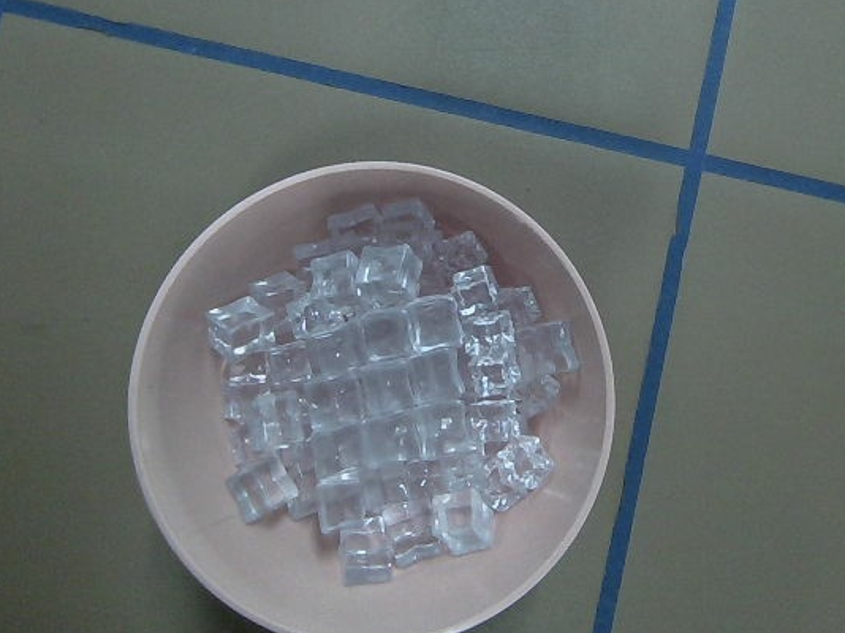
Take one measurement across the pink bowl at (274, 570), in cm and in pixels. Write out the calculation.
Real span ≈ 20.0 cm
Opposite edges: (128, 405), (613, 405)
Apparent span = 613 - 128 = 485 px
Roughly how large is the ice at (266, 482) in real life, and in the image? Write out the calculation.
Real span ≈ 2.6 cm
Opposite edges: (236, 501), (285, 472)
Apparent span = √((285 - 236)² + (501 - 472)²) = 57 px
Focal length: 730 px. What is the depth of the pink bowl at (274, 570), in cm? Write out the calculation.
Depth = focal length · real span / apparent span = 730 · 20.0 / 485 = 30.1 cm
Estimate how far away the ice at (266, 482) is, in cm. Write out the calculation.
Depth = focal length · real span / apparent span = 730 · 2.6 / 57 = 33.3 cm
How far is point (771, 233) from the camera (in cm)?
41.6
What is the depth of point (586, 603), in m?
0.396
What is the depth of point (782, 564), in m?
0.402
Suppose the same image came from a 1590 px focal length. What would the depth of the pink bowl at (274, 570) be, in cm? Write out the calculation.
Depth = focal length · real span / apparent span = 1590 · 20.0 / 485 = 65.6 cm
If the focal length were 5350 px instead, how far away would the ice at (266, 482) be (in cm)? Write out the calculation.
Depth = focal length · real span / apparent span = 5350 · 2.6 / 57 = 244.0 cm
